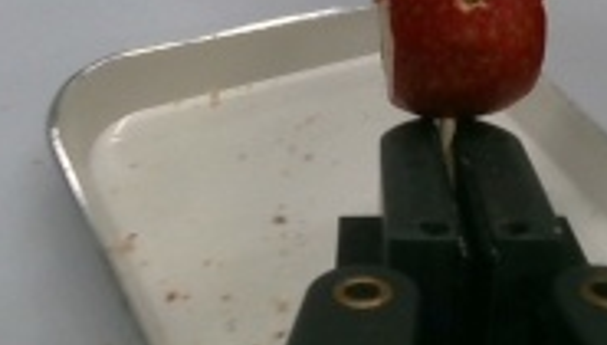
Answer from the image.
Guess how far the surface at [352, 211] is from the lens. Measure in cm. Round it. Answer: Maybe 20 centimeters.
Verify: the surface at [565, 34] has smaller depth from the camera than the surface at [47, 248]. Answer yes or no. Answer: No
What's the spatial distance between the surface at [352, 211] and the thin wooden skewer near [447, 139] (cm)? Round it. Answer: They're about 11 centimeters apart.
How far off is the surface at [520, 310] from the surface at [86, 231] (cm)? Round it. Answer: It's about 14 centimeters.
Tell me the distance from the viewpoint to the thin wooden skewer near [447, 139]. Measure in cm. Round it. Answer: Close to 10 centimeters.
